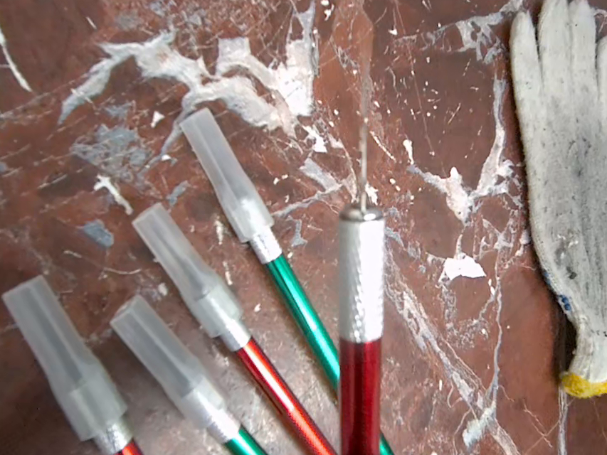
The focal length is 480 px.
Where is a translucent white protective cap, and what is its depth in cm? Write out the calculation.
Pixel: (79, 380)
Opposite edges: (21, 284), (106, 428)
Size in the image = sqrt((106 - 21)^2 + (428 - 284)^2) = 167 px
Real size ≈ 4.0 cm
Depth = focal length * real size / size in the image = 480 * 4.0 / 167 = 11.5 cm
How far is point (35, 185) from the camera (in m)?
0.13
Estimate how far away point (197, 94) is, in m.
0.16
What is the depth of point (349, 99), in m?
0.19
